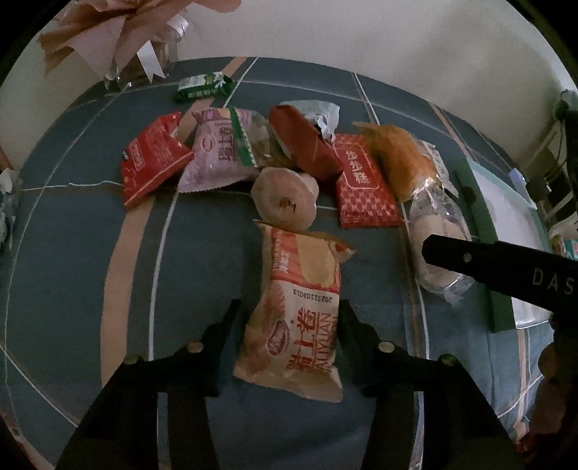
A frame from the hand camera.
- the spot at pixel (471, 206) camera depth: 20 cm
- the spot at pixel (129, 255) depth (from camera): 14 cm
- sensor-to-spot at pixel (297, 407) distance: 11 cm
- farther item, the spot at pixel (415, 298) vs the spot at pixel (314, 248): the spot at pixel (415, 298)
- the spot at pixel (145, 140) distance from lens: 14 cm
